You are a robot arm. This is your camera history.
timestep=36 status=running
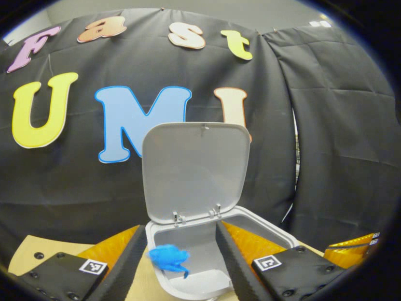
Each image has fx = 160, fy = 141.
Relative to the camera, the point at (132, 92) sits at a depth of 20.4 inches.
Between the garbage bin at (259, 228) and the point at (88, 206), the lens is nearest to the garbage bin at (259, 228).
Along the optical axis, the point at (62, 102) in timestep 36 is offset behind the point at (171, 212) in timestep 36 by 4.8 inches.
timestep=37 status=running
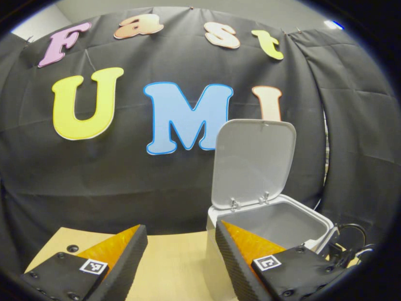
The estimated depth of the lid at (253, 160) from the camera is 12.2 inches.
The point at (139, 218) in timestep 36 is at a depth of 21.4 inches.
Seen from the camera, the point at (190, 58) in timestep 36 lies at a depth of 21.6 inches.
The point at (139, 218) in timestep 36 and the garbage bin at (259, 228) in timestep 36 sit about 19.1 inches from each other.
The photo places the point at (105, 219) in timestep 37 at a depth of 21.1 inches.
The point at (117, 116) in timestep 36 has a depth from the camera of 19.6 inches.
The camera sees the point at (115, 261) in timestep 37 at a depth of 2.4 inches.
